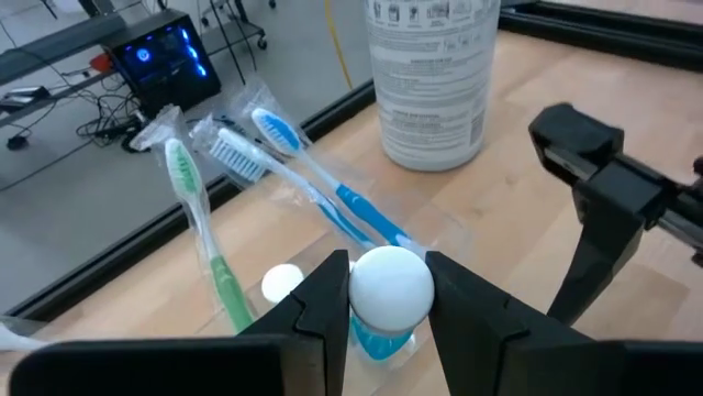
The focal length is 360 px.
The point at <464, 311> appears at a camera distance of 75 millimeters.
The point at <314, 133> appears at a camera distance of 411 millimeters.
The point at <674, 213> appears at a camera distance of 143 millimeters.
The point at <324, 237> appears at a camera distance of 319 millimeters.
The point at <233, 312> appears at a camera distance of 185 millimeters.
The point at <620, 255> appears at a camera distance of 141 millimeters.
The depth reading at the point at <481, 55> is 271 millimeters.
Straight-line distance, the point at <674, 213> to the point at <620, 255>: 29 millimeters.
